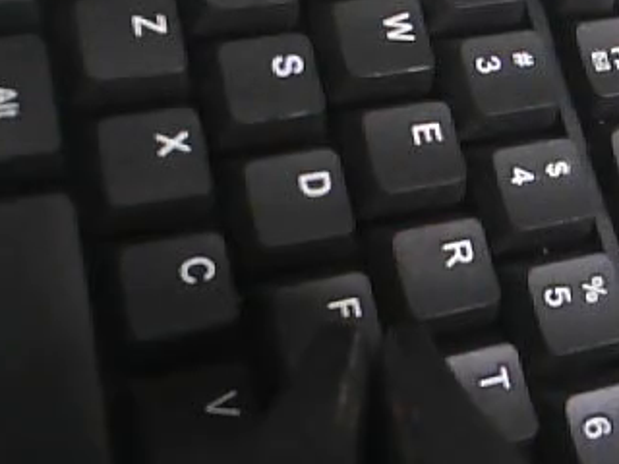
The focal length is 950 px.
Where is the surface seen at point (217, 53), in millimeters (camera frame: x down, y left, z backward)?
(-27, 14, -143)

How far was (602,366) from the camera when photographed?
14.4 centimetres

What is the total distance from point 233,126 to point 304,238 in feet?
0.07

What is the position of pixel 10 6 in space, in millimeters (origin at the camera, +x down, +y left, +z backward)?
(-33, 43, -140)

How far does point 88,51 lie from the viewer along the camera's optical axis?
0.457ft

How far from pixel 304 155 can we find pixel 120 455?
0.05 m

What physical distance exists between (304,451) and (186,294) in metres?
0.05

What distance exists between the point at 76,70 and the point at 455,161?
0.06m

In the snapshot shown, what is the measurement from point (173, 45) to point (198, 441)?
5.7 centimetres

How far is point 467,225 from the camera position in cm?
14.2

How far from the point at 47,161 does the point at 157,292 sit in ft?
0.08

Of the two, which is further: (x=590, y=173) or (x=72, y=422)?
(x=590, y=173)

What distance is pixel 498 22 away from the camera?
155mm

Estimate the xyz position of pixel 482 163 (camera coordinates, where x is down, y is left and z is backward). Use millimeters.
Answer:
(-11, -27, -147)

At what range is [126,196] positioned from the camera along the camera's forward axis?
0.441 ft

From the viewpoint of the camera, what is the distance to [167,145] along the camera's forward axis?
5.41 inches

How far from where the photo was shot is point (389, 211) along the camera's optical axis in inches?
5.64

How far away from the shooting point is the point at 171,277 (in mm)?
132

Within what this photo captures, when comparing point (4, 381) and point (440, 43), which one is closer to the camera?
point (4, 381)

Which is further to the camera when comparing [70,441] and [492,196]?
[492,196]

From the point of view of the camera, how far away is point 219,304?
0.13m
